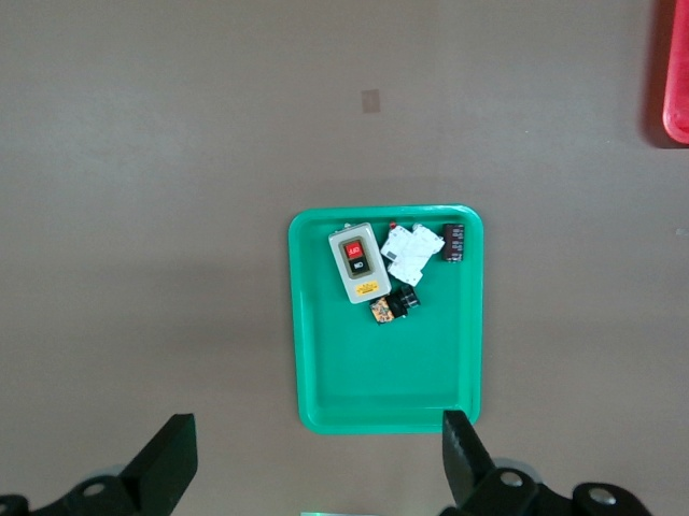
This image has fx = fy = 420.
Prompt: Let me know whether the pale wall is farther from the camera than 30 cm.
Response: Not in the image.

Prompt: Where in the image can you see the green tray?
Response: (323,397)

